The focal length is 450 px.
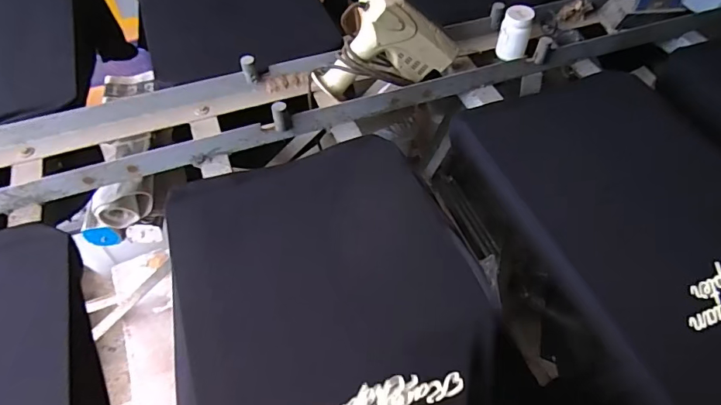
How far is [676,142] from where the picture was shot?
751mm

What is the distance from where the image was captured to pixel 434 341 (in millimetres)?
581

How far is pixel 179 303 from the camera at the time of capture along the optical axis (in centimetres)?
63.5

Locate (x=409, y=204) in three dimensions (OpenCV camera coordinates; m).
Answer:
(0.076, 0.004, 0.681)

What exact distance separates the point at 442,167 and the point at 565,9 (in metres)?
0.700

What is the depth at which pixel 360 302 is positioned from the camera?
0.594 m

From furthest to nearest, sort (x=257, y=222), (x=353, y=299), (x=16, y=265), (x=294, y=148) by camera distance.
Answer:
(x=294, y=148) > (x=16, y=265) > (x=257, y=222) > (x=353, y=299)

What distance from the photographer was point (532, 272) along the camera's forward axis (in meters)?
1.318

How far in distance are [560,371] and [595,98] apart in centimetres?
94.4

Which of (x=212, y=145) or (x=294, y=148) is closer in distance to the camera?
(x=212, y=145)

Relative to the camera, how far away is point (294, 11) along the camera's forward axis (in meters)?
1.449

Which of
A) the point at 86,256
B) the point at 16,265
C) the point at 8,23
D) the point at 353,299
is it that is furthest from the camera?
the point at 86,256

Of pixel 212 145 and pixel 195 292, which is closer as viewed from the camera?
pixel 195 292

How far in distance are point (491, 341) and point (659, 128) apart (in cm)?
50.8

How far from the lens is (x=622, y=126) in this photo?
76.7cm

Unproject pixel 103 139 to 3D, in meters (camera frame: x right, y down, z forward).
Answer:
(-0.484, -0.119, 0.867)

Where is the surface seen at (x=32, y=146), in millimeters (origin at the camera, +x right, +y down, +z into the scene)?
(-600, -101, 845)

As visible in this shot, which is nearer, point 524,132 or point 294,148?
point 524,132

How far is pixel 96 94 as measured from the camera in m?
1.551

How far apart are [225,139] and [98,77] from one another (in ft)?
3.449

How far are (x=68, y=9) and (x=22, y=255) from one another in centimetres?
72.0

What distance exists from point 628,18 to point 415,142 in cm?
94.1

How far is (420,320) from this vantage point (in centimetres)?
59.2
